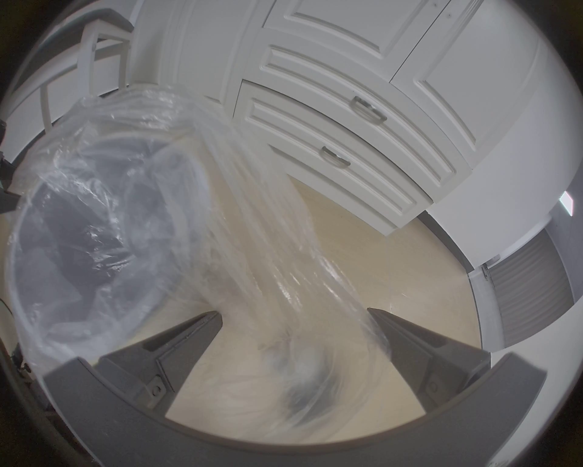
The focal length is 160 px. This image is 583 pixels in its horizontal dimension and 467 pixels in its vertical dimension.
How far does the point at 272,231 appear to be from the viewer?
0.414 meters

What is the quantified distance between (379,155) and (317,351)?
22.16 inches

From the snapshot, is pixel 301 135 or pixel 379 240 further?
pixel 379 240

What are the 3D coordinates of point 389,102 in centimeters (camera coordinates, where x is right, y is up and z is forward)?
(26.7, 35.8, 30.9)

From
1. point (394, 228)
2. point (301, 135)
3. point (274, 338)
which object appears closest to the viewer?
point (274, 338)

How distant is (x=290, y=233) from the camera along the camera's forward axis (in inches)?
17.18

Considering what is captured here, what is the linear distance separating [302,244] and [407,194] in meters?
0.427

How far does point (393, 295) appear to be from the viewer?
1.595ft

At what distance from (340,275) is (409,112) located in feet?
1.665

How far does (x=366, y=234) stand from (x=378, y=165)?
276 millimetres

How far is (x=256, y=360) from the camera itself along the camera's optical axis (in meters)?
0.242

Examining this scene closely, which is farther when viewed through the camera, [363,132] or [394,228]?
[394,228]

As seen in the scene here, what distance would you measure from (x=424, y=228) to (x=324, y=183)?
1057mm

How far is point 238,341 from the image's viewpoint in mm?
251

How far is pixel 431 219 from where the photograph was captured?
1020 mm

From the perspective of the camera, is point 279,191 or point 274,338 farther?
point 279,191

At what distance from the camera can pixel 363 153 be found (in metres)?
0.445

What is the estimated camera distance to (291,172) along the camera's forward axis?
0.596 metres

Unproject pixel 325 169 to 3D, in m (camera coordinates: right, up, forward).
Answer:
(0.120, 0.229, 0.534)

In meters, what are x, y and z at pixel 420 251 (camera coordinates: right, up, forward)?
(0.768, -0.109, 0.781)

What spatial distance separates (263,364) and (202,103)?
845 mm

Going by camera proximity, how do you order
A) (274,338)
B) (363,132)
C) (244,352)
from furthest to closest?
(363,132), (274,338), (244,352)

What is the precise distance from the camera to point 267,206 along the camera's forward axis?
1.495 feet
